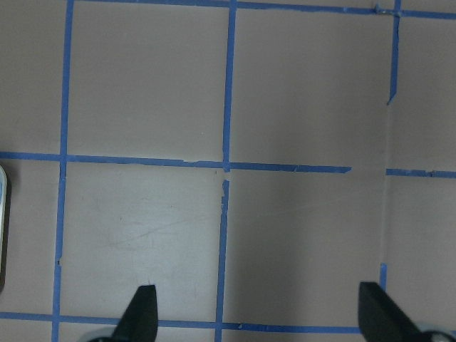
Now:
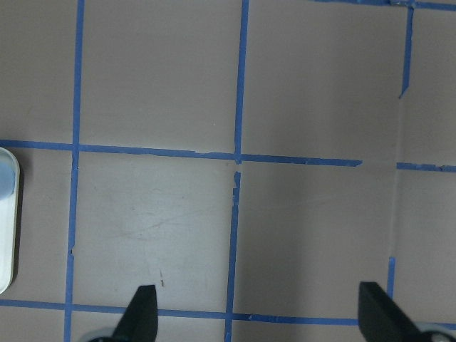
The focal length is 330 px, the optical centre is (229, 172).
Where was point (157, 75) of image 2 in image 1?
[145, 84]
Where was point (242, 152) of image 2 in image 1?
[230, 160]
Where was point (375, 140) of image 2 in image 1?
[364, 147]
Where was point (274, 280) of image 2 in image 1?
[264, 289]
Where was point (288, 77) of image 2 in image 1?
[275, 85]
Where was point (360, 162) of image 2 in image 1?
[349, 168]
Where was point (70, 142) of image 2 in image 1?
[58, 152]
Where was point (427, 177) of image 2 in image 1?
[416, 183]
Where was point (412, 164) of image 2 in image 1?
[401, 171]
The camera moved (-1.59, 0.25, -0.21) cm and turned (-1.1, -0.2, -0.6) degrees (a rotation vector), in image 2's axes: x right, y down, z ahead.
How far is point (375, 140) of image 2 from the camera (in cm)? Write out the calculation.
Same point in image 1: (364, 147)
Lens distortion: small
With the camera's turn undone = (364, 147) rotated by (1.1, 0.2, 0.6) degrees = (366, 142)
Shift in x = 366 - 375 = -9 px, too small to triangulate
Estimated depth: about 49.3 cm
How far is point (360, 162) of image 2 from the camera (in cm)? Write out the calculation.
Same point in image 1: (349, 168)
Lens distortion: small
With the camera's turn undone = (349, 168) rotated by (1.1, 0.2, 0.6) degrees = (350, 163)
Shift in x = 350 - 360 = -10 px
Pixels from centre = 350 - 229 = 121 px
Depth = (focal length * move right - pixels from centre * move ahead) / shift = (330 * (-1.59) - 121 * (-0.21)) / (-10) = (-524.7 - (-25.41)) / (-10) = -499.29 / (-10) = 49.9 cm
